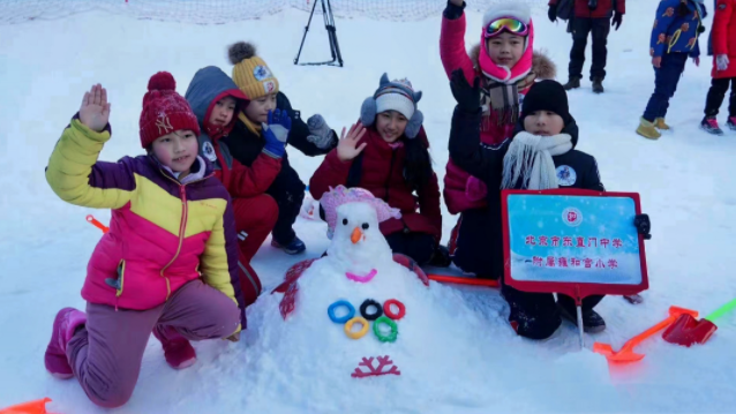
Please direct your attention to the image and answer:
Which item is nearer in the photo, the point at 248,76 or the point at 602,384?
the point at 602,384

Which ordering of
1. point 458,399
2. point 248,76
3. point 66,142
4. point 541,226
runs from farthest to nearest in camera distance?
1. point 248,76
2. point 541,226
3. point 458,399
4. point 66,142

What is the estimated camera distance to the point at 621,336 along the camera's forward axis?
2455 mm

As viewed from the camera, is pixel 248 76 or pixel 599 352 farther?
pixel 248 76

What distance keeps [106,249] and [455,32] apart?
2018mm

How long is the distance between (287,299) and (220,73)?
1.23m

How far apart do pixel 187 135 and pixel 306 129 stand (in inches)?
46.3

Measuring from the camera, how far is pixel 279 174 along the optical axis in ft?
10.9

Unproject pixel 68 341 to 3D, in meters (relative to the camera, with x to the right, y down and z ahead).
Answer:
(-1.12, 0.51, 2.13)

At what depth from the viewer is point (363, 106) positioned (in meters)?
2.93

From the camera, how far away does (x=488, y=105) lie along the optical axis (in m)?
3.04

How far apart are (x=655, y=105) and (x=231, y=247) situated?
16.0 feet

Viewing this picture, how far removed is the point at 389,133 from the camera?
2.92 metres

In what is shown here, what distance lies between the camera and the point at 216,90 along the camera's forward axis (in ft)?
9.08

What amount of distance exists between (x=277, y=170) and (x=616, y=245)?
164cm

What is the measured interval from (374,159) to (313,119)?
0.45 meters

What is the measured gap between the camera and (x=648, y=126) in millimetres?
5574

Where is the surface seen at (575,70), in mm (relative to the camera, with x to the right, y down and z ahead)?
(2546, -1674, 6992)

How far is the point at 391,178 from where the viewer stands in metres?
3.03

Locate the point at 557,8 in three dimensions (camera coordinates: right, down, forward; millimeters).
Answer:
(2281, -2385, 6836)

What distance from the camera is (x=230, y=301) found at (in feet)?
7.31

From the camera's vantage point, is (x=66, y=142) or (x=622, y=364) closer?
(x=66, y=142)

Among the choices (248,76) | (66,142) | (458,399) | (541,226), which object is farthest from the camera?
(248,76)
